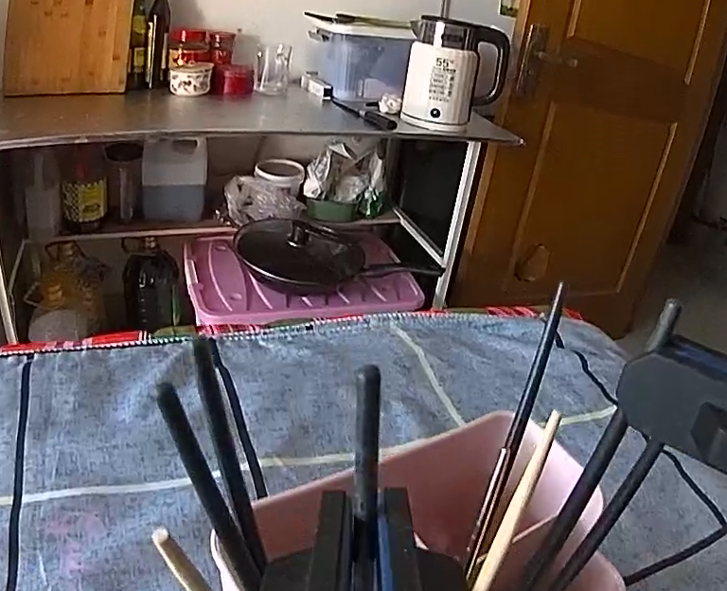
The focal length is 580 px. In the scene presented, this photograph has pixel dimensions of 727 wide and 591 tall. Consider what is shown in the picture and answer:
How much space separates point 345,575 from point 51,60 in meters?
1.39

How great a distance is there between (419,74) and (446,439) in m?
1.04

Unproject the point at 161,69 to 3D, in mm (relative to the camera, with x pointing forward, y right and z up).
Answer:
(1250, -471, 542)

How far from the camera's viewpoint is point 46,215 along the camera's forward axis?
3.998 ft

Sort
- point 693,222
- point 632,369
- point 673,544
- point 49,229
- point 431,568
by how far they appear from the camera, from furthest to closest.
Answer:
point 693,222
point 49,229
point 673,544
point 632,369
point 431,568

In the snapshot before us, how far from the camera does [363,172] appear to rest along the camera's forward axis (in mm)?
1492

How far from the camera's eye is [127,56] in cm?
117.7

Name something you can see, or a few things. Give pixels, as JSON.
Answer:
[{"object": "pink holder", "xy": [576, 483]}]

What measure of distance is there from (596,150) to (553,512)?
4.751 ft

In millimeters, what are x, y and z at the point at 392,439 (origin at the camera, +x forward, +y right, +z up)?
(413, 21, -104)

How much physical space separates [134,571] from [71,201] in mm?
1171

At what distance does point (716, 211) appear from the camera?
311.7 centimetres

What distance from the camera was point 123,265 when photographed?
144.2 cm

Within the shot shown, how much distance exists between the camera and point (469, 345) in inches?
20.71

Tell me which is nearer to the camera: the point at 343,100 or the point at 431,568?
the point at 431,568

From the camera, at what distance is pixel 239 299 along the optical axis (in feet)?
4.11

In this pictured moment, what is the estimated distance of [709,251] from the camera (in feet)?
10.12

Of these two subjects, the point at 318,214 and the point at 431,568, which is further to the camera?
the point at 318,214
